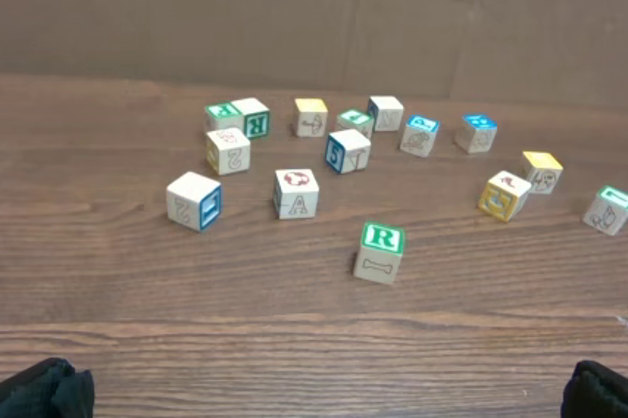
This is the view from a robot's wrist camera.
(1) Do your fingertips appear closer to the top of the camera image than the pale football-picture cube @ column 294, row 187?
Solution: no
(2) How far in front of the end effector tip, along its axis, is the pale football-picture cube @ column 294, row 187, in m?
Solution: 0.280 metres
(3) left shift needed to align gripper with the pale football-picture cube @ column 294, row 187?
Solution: yes
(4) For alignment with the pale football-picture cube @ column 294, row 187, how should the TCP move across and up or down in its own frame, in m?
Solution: 0.013 metres to the left / 0.072 metres down
